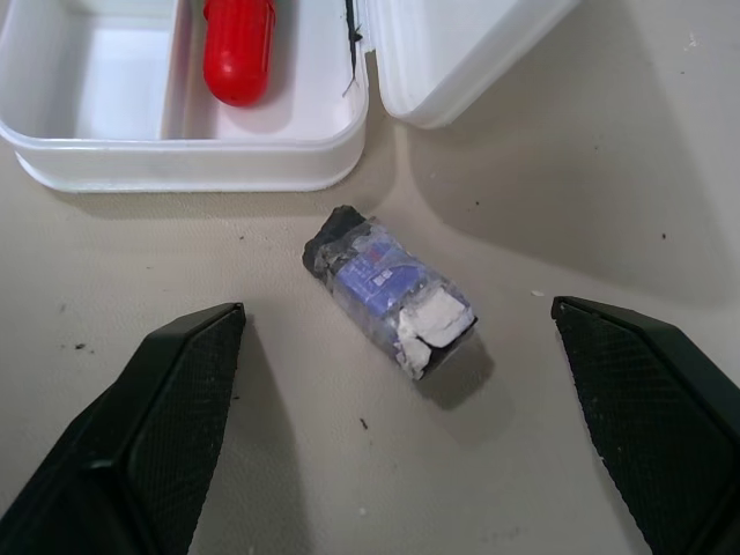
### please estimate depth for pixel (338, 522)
Pixel (338, 522) sits about 90 millimeters away.

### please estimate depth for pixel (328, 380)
Pixel (328, 380) sits about 100 millimeters away.

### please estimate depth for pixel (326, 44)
Pixel (326, 44) sits about 136 millimeters away.

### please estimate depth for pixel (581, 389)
Pixel (581, 389) sits about 96 millimeters away.

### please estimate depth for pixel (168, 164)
Pixel (168, 164) sits about 102 millimeters away.

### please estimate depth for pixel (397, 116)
Pixel (397, 116) sits about 102 millimeters away.

